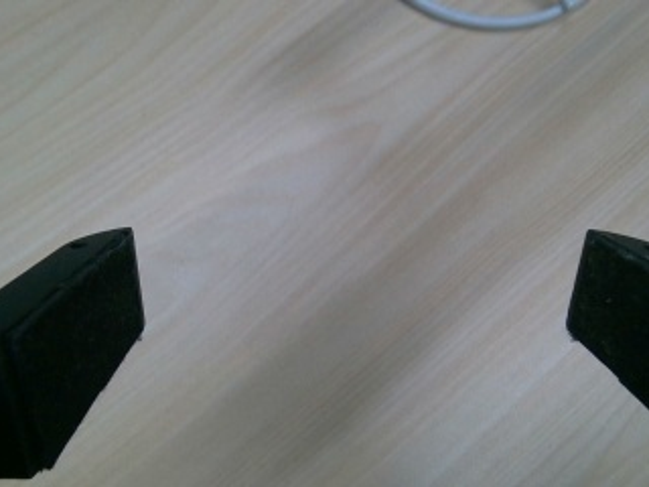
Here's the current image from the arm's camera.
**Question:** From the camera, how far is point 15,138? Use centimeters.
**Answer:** Approx. 21.5 cm

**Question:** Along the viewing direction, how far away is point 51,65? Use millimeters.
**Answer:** Approx. 227 mm

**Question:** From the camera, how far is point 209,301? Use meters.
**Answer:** Approx. 0.191 m

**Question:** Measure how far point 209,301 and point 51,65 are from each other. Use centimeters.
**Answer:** Approx. 15.3 cm

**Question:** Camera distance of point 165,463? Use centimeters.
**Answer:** Approx. 17.4 cm

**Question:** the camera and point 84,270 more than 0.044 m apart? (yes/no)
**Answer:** Yes

